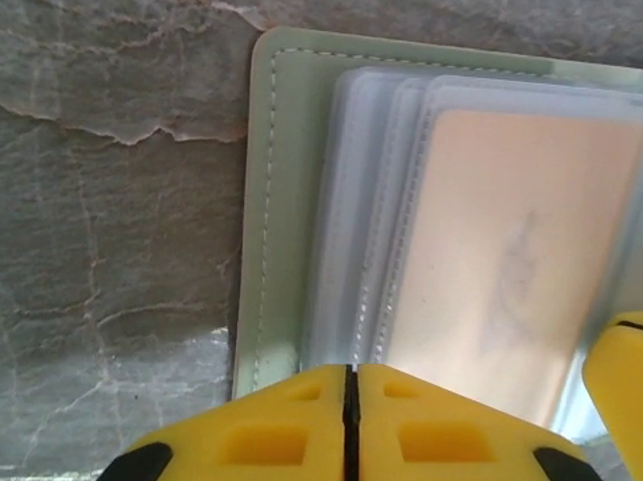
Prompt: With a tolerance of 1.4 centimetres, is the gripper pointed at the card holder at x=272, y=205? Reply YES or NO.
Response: NO

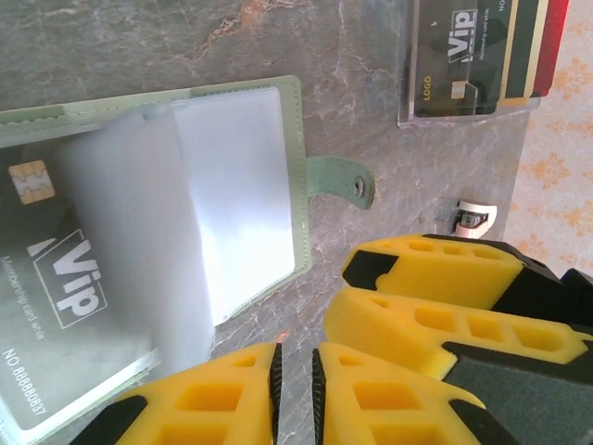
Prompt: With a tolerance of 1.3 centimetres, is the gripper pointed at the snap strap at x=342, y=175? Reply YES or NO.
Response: NO

